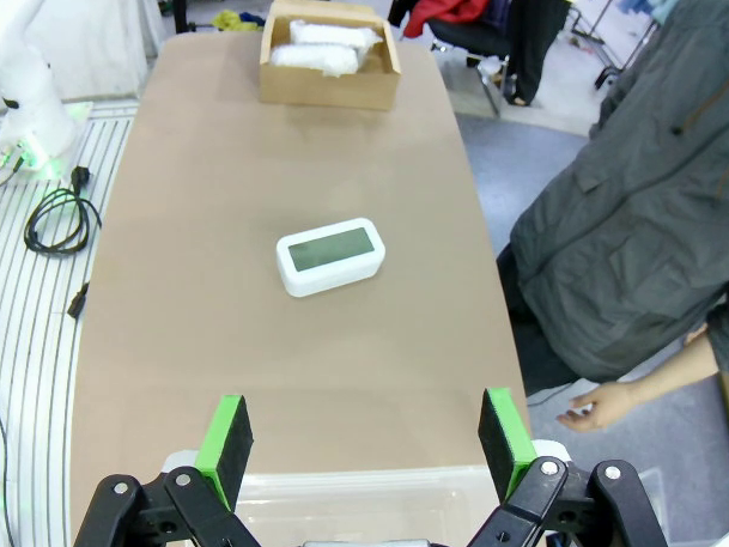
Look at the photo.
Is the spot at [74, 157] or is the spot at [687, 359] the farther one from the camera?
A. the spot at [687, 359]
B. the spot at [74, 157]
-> B.
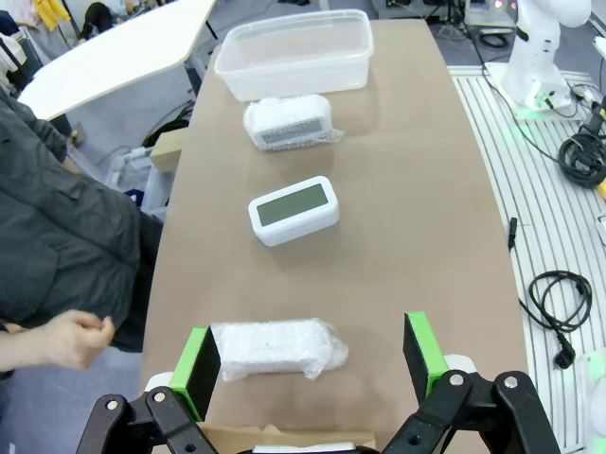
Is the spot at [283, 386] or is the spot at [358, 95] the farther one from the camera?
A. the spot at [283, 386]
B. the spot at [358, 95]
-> B.
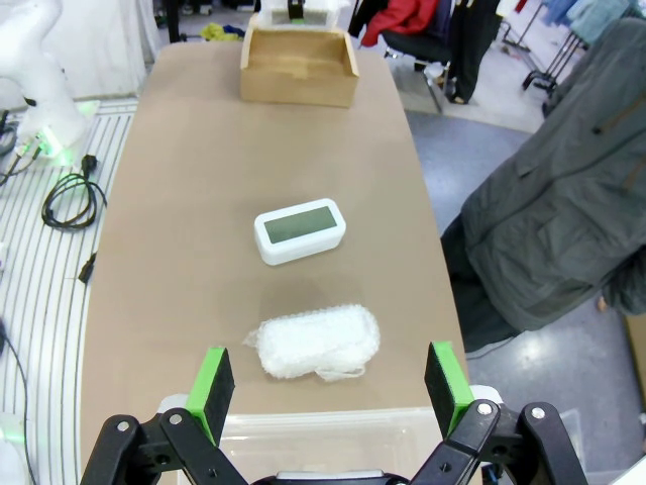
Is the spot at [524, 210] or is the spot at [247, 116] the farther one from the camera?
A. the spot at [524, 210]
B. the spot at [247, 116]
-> B.
